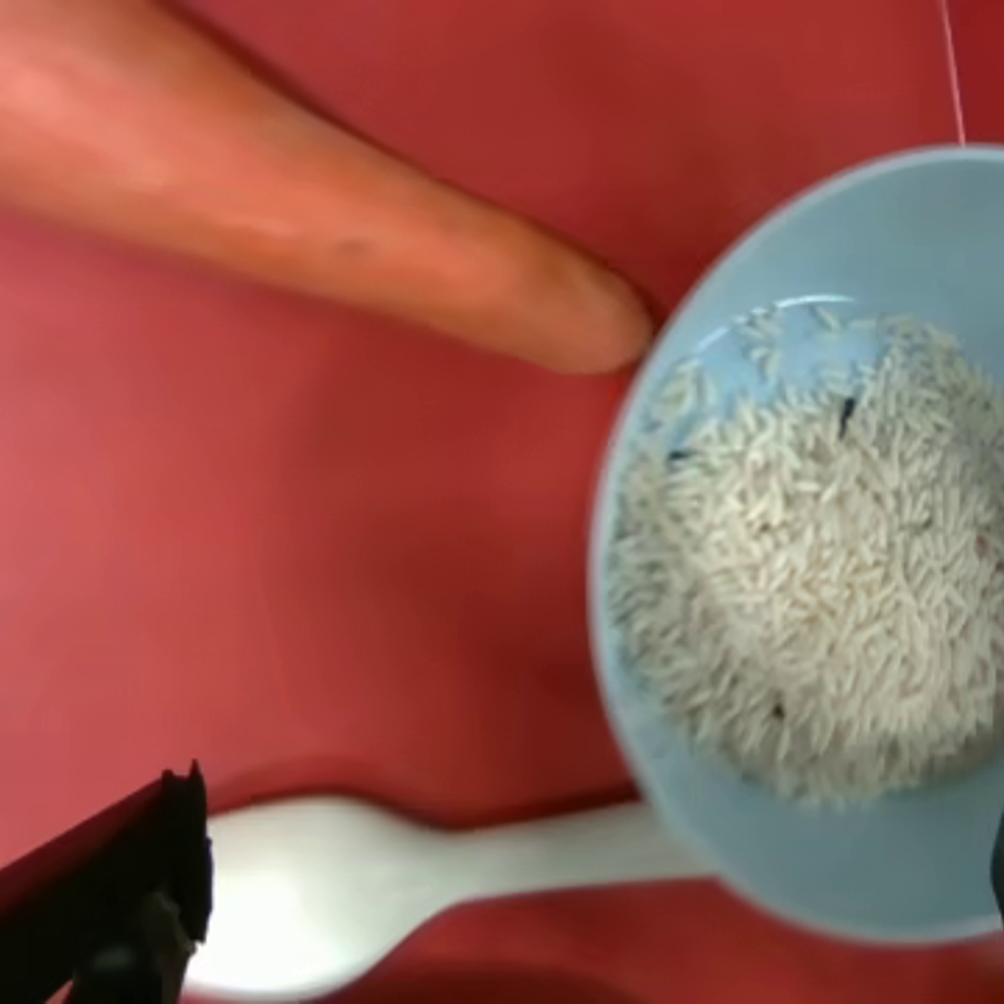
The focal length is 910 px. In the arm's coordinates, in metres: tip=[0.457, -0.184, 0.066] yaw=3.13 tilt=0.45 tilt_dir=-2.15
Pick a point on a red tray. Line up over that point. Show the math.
Red tray: at (151, 517)
Going straight down, the gripper lands at: (502, 656)
Error right in the image: about -0.057 m
Error up in the image: about 0.026 m
Image right, in the arm's axes = (cos(yaw), sin(yaw)) = (cos(3.13), sin(3.13)) = (-1.000, 0.012)
Image up, in the arm's axes = (-sin(yaw), cos(yaw)) = (-0.012, -1.000)
Move = error right * image right + error up * image up = -0.057 * (-1.000, 0.012) + 0.026 * (-0.012, -1.000) = (0.057, -0.027) m
New position = tip + move = (0.457, -0.184) + (0.057, -0.027) = (0.514, -0.211) m
Length of the move = sqrt(0.057^2 + (-0.027)^2) = 0.063 m
Lined up already (within 0.02 m)? 0.063 >= 0.02, so no
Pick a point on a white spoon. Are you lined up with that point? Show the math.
White spoon: at (333, 868)
Going straight down, the gripper lands at: (502, 656)
Error right in the image: about -0.030 m
Error up in the image: about -0.033 m
Image right, in the arm's axes = (cos(yaw), sin(yaw)) = (cos(3.13), sin(3.13)) = (-1.000, 0.012)
Image up, in the arm's axes = (-sin(yaw), cos(yaw)) = (-0.012, -1.000)
Move = error right * image right + error up * image up = -0.030 * (-1.000, 0.012) + (-0.033) * (-0.012, -1.000) = (0.030, 0.033) m
New position = tip + move = (0.457, -0.184) + (0.030, 0.033) = (0.487, -0.151) m
Length of the move = sqrt(0.030^2 + 0.033^2) = 0.045 m
Lined up (within 0.02 m)? 0.045 >= 0.02, so no
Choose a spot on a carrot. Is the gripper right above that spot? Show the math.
Carrot: at (71, 107)
Going straight down, the gripper lands at: (502, 656)
Error right in the image: about -0.059 m
Error up in the image: about 0.080 m
Image right, in the arm's axes = (cos(yaw), sin(yaw)) = (cos(3.13), sin(3.13)) = (-1.000, 0.012)
Image up, in the arm's axes = (-sin(yaw), cos(yaw)) = (-0.012, -1.000)
Move = error right * image right + error up * image up = -0.059 * (-1.000, 0.012) + 0.080 * (-0.012, -1.000) = (0.058, -0.081) m
New position = tip + move = (0.457, -0.184) + (0.058, -0.081) = (0.515, -0.265) m
Length of the move = sqrt(0.058^2 + (-0.081)^2) = 0.100 m
Lined up (within 0.02 m)? 0.100 >= 0.02, so no
